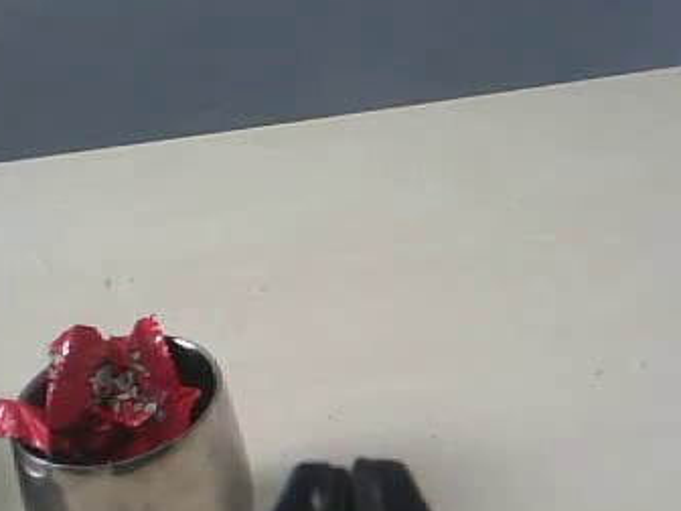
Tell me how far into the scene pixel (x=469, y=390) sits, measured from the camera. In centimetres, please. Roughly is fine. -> 42 cm
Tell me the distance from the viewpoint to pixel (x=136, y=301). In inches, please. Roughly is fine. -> 20 in
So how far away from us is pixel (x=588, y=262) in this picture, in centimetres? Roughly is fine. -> 49 cm
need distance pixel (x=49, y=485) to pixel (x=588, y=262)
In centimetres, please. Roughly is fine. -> 29 cm
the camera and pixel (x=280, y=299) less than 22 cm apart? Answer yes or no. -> no
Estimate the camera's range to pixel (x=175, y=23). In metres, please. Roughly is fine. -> 0.84 m
